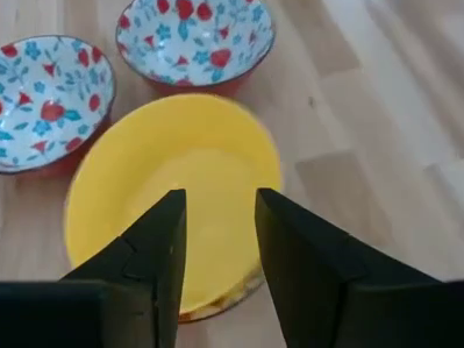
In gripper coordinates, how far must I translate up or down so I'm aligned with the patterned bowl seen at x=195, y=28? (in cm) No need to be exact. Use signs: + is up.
4
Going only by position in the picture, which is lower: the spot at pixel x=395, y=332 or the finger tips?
the spot at pixel x=395, y=332
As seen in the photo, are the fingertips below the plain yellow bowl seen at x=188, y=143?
yes
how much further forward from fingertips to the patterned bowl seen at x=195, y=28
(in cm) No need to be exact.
25
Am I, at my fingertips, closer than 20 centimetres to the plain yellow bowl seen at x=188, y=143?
yes
